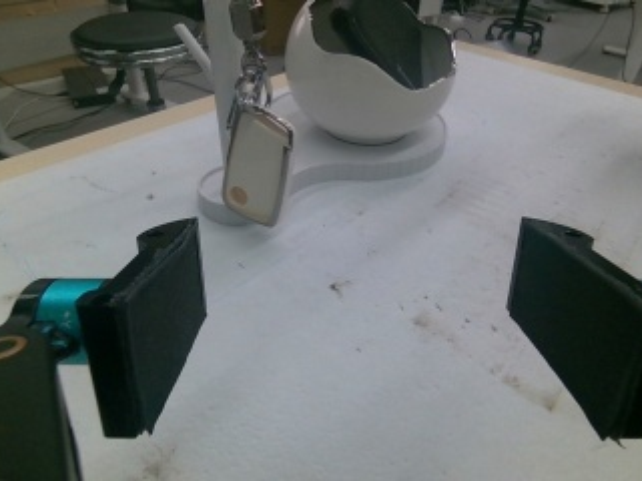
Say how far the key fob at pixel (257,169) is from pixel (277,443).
149 millimeters
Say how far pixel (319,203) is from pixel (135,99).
1866 millimeters
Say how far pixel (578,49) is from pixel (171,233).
3468 millimeters
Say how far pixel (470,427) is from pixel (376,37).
245 millimeters
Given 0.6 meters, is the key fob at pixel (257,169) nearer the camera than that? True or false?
True
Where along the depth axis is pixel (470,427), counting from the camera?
188 millimeters
